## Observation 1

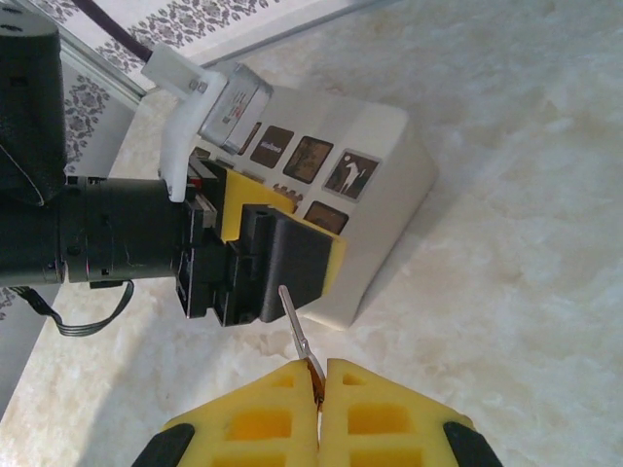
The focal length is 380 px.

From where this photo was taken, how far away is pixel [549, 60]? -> 0.329 m.
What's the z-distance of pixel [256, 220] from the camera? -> 0.188 m.
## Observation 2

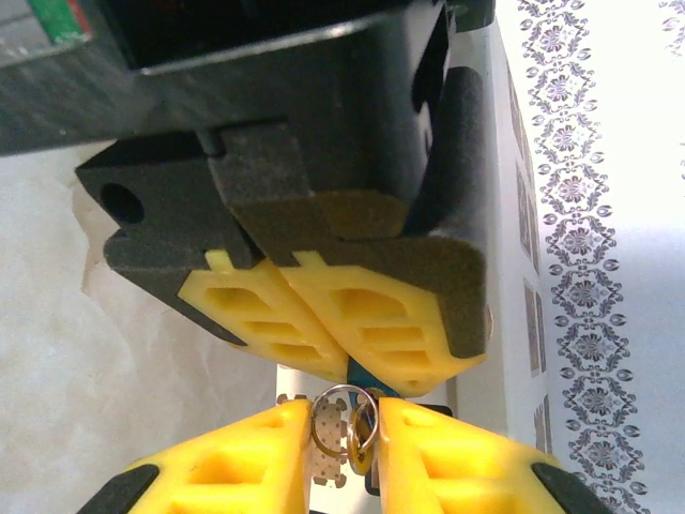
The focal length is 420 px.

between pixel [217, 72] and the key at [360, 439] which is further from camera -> The key at [360, 439].
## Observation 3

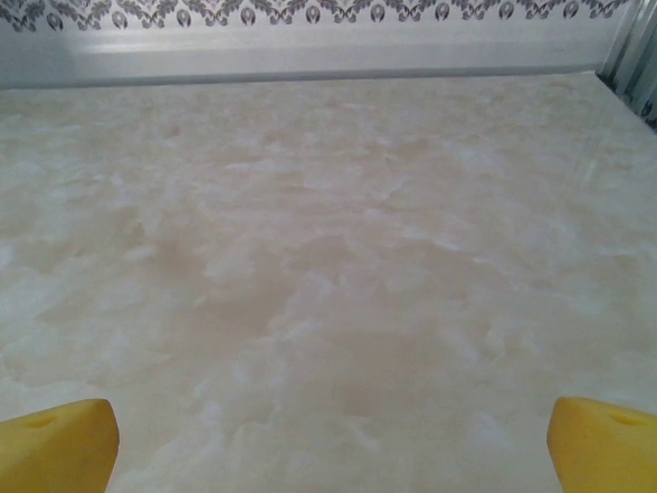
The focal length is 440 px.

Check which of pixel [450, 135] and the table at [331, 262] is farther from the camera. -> Pixel [450, 135].
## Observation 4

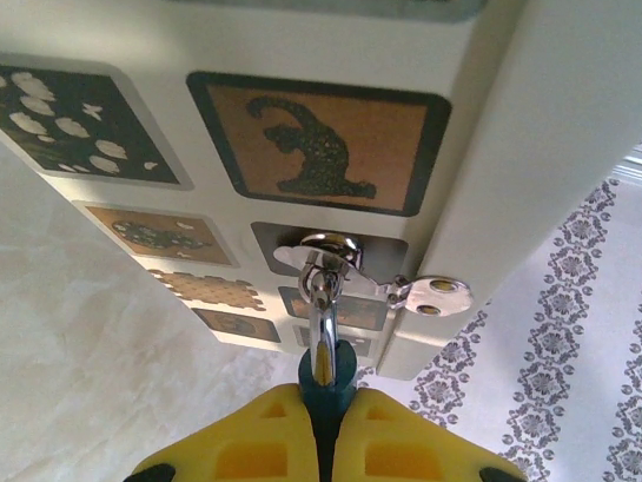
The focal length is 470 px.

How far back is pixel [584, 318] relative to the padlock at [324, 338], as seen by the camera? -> 0.586 m.
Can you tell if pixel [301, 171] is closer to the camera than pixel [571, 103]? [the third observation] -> Yes.
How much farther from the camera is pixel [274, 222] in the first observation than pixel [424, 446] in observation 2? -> 0.119 m.
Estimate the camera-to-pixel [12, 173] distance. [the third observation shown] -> 0.310 m.
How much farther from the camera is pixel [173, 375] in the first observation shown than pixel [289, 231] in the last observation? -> 0.354 m.
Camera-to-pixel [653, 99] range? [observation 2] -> 0.434 m.
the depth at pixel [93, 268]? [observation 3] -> 0.245 m.
